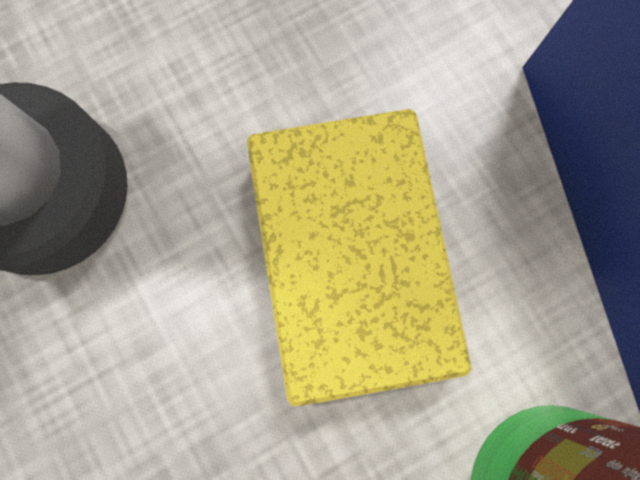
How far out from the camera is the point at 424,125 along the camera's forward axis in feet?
0.87

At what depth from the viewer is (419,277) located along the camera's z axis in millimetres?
218

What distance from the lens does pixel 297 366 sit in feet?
0.70

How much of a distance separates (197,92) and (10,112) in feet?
0.31

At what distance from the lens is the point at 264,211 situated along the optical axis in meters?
0.22

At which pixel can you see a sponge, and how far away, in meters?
(355,258), 0.220 meters

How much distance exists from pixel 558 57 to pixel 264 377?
0.19m

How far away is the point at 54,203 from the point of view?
22.1 centimetres

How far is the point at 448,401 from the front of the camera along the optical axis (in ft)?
0.79

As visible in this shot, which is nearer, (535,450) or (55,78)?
(535,450)

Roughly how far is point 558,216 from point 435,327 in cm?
9.1

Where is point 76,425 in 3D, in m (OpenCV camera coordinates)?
(-0.107, 0.082, 0.239)

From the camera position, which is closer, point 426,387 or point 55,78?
point 426,387

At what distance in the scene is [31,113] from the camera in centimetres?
22.8

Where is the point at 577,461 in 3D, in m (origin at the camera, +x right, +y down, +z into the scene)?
(0.080, 0.068, 0.168)

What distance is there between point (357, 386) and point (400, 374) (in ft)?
0.06

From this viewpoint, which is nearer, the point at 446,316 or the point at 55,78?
the point at 446,316

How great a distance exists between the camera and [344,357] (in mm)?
213
